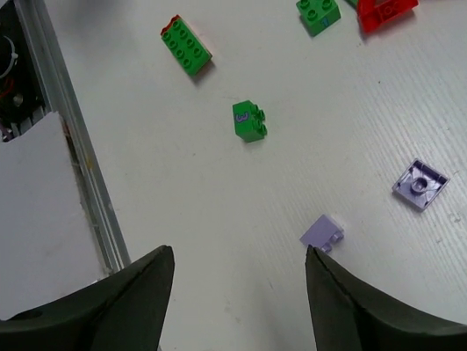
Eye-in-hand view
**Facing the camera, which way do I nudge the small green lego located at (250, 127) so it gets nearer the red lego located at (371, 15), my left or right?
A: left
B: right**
A

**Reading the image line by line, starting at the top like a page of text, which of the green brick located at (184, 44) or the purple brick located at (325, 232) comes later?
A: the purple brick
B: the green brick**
A

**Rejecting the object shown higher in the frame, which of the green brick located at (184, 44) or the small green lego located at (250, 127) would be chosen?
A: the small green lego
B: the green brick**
A

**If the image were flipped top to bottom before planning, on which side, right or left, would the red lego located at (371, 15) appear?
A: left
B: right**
B

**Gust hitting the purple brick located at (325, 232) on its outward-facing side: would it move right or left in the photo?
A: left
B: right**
A

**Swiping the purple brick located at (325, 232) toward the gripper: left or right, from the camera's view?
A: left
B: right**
A

